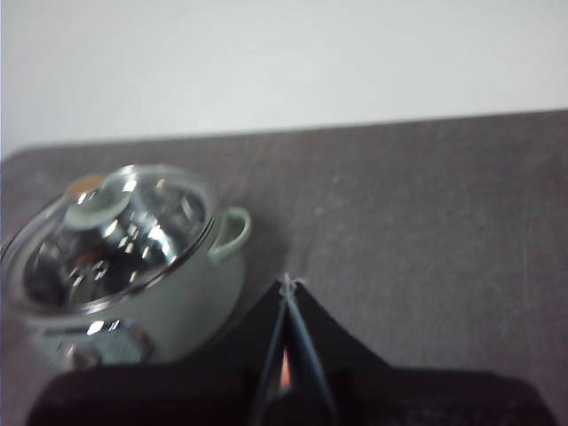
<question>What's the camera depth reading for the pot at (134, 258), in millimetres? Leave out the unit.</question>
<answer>529</answer>
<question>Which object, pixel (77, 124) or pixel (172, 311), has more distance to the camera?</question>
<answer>pixel (77, 124)</answer>
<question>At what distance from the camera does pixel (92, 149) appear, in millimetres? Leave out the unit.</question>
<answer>931</answer>
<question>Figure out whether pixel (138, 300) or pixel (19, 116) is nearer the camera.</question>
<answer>pixel (138, 300)</answer>
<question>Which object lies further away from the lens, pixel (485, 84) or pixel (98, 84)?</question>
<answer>pixel (98, 84)</answer>
